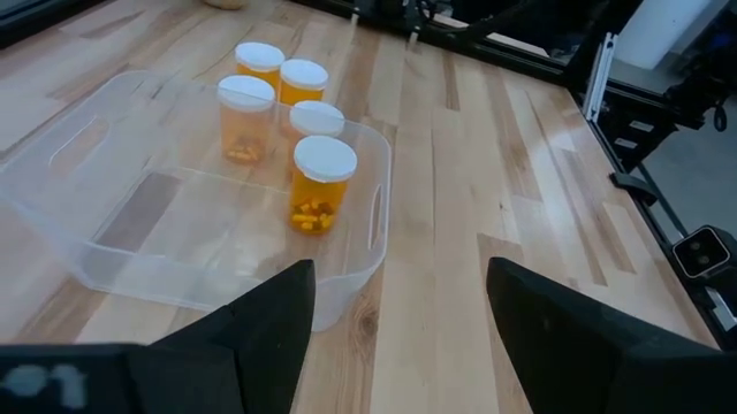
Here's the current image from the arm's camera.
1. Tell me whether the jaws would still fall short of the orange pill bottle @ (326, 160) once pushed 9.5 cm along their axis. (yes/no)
Yes
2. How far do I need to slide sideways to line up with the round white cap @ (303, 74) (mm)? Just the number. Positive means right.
-74
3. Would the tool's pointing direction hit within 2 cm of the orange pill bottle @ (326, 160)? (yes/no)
No
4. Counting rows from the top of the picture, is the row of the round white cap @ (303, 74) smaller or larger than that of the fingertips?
Smaller
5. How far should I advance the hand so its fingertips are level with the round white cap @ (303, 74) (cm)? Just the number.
27.1
